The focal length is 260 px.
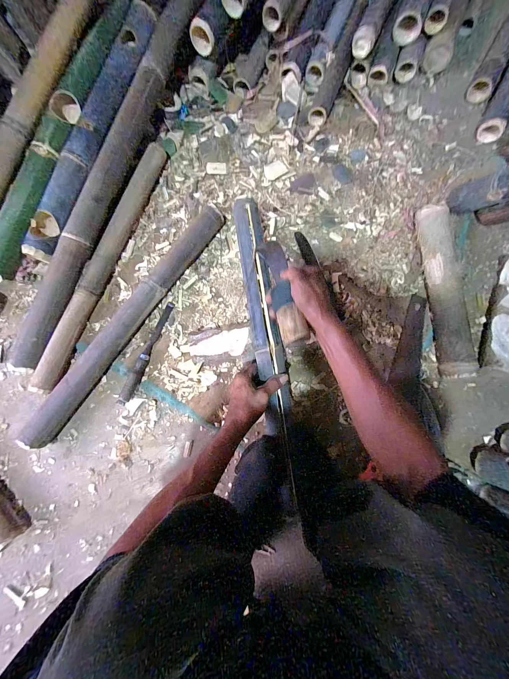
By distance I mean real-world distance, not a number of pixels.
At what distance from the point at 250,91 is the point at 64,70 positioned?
454 millimetres

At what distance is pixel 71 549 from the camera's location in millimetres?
529

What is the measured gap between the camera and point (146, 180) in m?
0.657

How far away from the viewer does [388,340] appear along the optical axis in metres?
0.606

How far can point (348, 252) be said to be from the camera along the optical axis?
65.7 cm

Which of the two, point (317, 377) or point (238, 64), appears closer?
point (317, 377)

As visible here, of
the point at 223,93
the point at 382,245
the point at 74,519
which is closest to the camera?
the point at 74,519

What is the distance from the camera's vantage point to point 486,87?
2.361 ft

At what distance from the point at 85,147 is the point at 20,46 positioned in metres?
0.252

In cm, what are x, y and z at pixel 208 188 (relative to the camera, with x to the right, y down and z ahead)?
(-12.2, -40.0, 68.6)

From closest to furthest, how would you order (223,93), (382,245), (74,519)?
(74,519) < (382,245) < (223,93)

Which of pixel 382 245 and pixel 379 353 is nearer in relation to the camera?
pixel 379 353

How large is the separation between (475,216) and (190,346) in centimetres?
76.7

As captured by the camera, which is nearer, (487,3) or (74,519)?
(74,519)

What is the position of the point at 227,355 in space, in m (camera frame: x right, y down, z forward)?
(-0.059, 0.034, 0.557)

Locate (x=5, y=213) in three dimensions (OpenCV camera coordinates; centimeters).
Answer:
(-54.6, -27.7, 56.8)

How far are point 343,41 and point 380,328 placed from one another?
772mm

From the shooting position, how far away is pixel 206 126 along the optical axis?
0.711 m

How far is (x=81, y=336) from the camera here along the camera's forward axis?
1.999ft

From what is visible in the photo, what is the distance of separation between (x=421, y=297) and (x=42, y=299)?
2.866 feet

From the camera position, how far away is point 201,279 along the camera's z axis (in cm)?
64.2

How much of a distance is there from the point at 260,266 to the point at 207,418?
13.36 inches

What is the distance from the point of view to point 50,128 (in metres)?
0.580
